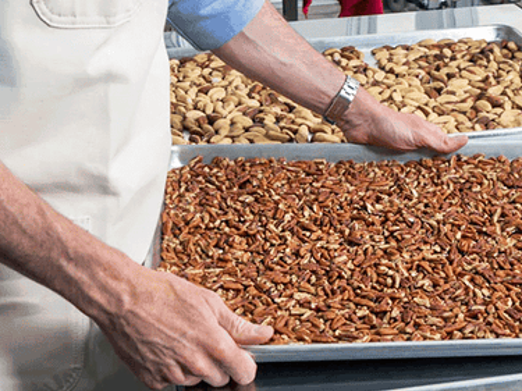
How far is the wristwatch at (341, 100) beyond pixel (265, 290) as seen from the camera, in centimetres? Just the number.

25

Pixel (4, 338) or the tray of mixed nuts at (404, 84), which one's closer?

pixel (4, 338)

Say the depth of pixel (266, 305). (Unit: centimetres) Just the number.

129

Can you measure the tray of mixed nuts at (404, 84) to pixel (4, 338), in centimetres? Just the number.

76

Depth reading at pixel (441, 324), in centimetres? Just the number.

126

